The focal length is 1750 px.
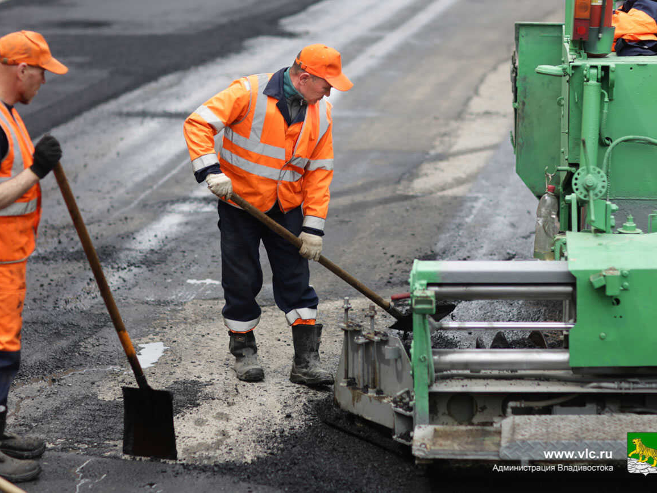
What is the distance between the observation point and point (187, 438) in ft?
26.7

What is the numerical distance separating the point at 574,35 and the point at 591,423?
2.89 metres

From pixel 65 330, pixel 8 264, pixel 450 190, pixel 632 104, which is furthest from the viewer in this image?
pixel 450 190

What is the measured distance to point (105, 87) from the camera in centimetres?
2200

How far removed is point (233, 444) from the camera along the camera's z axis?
26.4 feet

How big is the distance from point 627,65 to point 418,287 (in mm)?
2151

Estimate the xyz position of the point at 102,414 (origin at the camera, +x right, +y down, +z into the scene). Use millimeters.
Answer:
(-1109, 826, 8589)

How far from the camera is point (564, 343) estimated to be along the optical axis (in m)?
8.17

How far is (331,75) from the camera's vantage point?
8.68 m

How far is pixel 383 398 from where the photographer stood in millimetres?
7919

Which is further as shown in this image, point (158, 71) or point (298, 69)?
point (158, 71)

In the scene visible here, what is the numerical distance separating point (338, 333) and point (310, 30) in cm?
1746

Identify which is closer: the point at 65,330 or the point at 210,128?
the point at 210,128

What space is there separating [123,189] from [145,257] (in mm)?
3266

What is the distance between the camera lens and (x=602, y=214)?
303 inches

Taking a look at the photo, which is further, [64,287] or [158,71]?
[158,71]

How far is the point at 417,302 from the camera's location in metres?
6.95

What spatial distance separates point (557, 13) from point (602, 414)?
23077 mm

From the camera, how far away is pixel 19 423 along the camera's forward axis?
8.38 meters

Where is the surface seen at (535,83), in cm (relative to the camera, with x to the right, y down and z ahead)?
(137, -108, 1158)

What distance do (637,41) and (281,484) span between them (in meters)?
3.62

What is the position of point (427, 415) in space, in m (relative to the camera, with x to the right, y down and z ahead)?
(0.41, 0.70, 7.20)

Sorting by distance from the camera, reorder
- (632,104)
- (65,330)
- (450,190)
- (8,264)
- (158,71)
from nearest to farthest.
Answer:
(8,264)
(632,104)
(65,330)
(450,190)
(158,71)
